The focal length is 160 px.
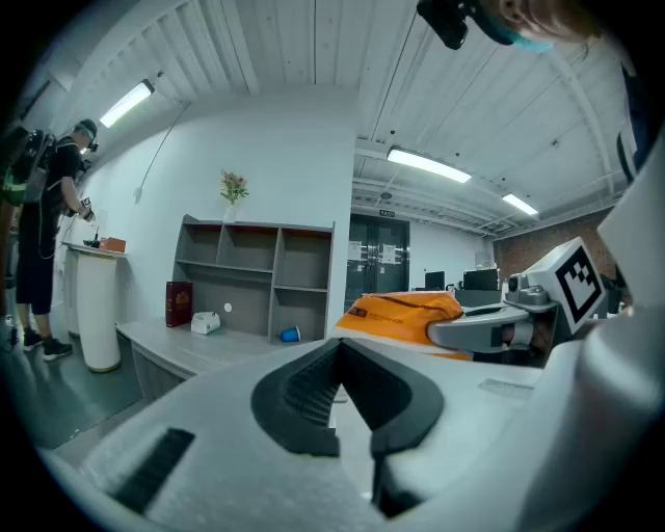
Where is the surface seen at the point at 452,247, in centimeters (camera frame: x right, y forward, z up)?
(311.4, 359.0, 45.0)

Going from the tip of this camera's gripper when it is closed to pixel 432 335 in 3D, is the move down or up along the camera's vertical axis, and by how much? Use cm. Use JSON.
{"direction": "down", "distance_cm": 2.4}

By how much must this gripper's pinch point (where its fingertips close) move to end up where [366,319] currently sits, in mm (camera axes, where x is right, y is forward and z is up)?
(30, 76, -15)

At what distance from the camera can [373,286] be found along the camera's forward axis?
336.8 cm

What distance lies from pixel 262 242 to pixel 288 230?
0.653 ft

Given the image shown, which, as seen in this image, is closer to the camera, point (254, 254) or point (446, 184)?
point (254, 254)

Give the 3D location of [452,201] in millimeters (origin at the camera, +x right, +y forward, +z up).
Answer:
(2434, 2681, 1324)

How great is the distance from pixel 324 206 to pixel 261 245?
0.420 meters

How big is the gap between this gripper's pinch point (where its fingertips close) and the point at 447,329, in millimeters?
113

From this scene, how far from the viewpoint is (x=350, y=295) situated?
329.9 cm

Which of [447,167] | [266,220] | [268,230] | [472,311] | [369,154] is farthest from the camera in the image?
[369,154]

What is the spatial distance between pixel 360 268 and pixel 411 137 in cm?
253.0

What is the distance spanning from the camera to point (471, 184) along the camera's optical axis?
83.80 inches

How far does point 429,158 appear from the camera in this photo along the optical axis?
144.3 cm

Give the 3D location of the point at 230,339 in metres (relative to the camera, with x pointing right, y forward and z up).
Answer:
(-0.491, 0.613, -0.350)

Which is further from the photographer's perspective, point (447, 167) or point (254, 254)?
point (447, 167)

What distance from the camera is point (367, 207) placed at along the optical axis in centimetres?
316.3

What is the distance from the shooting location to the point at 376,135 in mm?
1664

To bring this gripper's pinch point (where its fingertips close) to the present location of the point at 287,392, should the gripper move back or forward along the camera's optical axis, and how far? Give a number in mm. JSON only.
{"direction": "back", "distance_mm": 60}

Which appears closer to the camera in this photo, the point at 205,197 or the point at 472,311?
the point at 472,311

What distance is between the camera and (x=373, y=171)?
7.683 feet

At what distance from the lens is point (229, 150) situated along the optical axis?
0.865 meters

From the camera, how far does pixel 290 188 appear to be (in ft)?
2.828

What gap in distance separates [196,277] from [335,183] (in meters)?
1.012

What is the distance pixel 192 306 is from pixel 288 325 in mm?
619

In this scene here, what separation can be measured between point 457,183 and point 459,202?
2.182 feet

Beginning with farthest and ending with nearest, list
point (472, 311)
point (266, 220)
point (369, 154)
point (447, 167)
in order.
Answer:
point (369, 154), point (447, 167), point (266, 220), point (472, 311)
